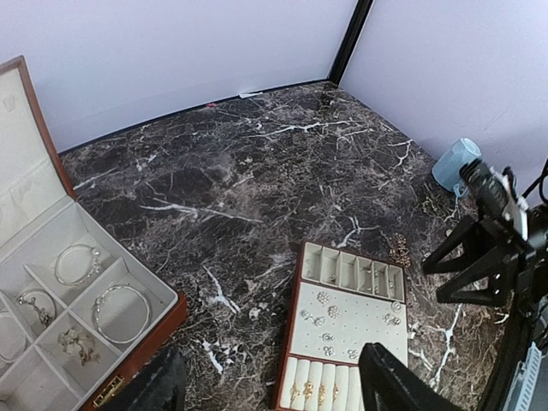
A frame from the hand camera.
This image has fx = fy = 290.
Query: How far back from the lens is the point at (x=330, y=316) (centimeters)? Just the number.
Result: 31.1
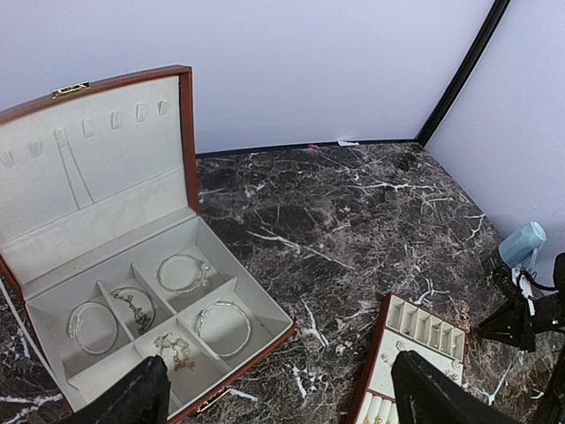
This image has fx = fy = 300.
Query: How far back from the lens is the point at (x=333, y=115) (centimeters)? Just the number.
Result: 63.6
